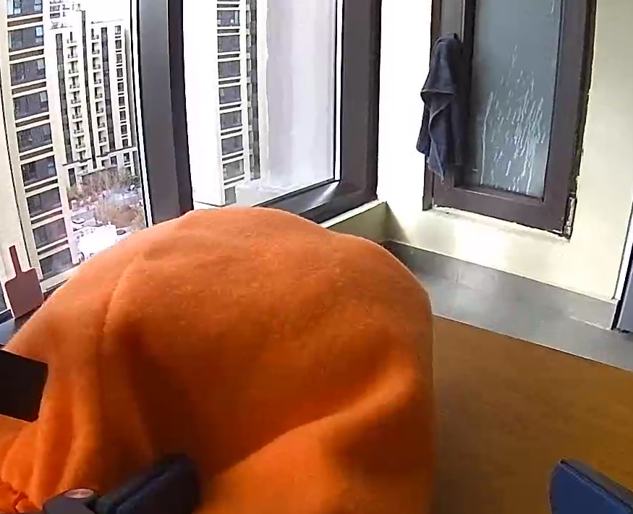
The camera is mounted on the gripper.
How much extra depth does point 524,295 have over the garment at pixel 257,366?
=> 1309 mm
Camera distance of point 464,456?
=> 217 mm
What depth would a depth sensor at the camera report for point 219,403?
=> 149 mm
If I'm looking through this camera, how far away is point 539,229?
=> 1413 mm
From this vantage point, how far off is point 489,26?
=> 1337 mm
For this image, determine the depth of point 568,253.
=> 1372 mm
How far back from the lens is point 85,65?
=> 966 mm
